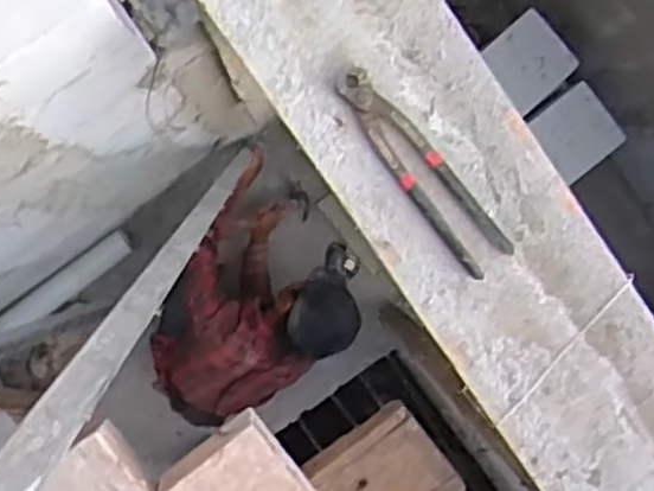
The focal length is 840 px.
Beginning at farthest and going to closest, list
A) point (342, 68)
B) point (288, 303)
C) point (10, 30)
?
point (288, 303)
point (342, 68)
point (10, 30)

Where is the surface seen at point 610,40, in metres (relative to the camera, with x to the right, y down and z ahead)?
(0.697, -0.502, 2.032)

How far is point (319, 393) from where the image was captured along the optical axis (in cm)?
289.2

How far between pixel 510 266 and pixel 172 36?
0.50 metres

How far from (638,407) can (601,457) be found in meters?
0.06

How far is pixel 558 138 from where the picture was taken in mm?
2276

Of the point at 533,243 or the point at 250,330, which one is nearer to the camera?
the point at 533,243

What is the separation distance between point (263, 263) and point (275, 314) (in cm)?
50.5

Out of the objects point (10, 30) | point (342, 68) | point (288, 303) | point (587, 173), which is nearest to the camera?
point (10, 30)

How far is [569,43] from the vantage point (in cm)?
210.0

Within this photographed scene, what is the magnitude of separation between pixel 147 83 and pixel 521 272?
22.81 inches

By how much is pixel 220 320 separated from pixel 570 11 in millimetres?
1163

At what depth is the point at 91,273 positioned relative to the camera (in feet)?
8.16

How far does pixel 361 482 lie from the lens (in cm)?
88.5

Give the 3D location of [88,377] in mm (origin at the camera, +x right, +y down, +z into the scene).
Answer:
(-205, 114, 729)

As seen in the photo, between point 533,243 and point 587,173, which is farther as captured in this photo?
point 587,173

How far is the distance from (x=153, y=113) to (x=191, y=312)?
3.006 ft

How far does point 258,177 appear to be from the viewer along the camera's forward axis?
2.48 metres

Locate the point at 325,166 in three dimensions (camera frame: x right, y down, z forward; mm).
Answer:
(-2, -72, 765)

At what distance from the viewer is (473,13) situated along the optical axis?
7.296 ft

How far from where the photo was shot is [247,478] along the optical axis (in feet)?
2.68

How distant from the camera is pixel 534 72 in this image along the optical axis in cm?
215.2
